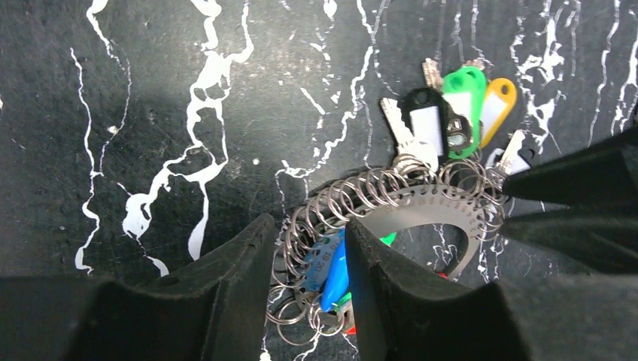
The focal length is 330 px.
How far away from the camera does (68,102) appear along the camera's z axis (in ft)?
0.410

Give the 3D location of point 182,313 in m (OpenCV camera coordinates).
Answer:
(-0.018, 0.018, 0.046)

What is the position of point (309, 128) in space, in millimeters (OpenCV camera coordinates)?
(-2, -28, 164)

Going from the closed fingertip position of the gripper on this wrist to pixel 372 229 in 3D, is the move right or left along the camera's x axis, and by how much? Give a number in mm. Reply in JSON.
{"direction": "right", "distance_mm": 35}

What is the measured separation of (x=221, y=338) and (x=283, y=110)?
0.114m

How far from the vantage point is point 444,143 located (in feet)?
0.593

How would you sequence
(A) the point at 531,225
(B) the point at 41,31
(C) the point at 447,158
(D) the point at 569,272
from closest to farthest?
(B) the point at 41,31 → (A) the point at 531,225 → (C) the point at 447,158 → (D) the point at 569,272

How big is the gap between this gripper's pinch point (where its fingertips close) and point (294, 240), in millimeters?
23

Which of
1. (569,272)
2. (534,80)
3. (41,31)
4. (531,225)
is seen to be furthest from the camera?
(569,272)

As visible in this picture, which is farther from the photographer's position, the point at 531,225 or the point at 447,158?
the point at 447,158

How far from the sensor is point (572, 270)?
0.929ft

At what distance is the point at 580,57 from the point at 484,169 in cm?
11.0

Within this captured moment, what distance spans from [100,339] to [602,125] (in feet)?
1.112

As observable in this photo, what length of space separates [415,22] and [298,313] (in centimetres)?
17.3

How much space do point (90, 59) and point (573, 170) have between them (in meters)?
0.224

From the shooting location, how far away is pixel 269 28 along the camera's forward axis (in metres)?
0.146

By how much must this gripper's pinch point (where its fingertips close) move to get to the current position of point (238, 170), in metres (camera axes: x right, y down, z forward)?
(-0.033, -0.024, 0.006)

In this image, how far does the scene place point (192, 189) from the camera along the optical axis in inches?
5.89

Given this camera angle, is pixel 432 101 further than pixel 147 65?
Yes

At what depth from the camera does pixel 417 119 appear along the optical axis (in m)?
0.175

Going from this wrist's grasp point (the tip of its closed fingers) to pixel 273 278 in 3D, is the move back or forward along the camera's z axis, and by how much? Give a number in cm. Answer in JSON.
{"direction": "forward", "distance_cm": 2.5}

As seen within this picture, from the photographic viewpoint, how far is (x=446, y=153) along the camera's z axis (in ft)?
0.604

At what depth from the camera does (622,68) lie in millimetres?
247

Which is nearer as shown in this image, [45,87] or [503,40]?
[45,87]

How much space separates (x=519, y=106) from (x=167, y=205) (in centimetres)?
22.3

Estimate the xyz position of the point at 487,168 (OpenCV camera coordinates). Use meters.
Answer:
(0.116, -0.010, 0.215)

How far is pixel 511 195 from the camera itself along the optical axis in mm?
190
